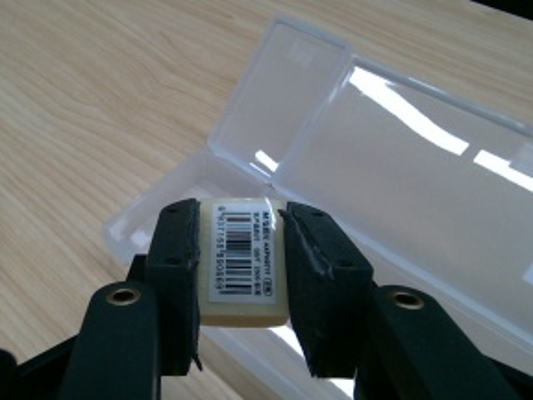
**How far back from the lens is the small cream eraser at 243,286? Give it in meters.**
0.094 m.

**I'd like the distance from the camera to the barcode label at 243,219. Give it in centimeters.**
Estimated at 10.3 cm.

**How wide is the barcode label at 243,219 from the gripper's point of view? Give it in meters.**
Around 0.015 m, I'd say.

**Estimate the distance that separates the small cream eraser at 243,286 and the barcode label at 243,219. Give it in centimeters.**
Roughly 1.8 cm in a straight line.

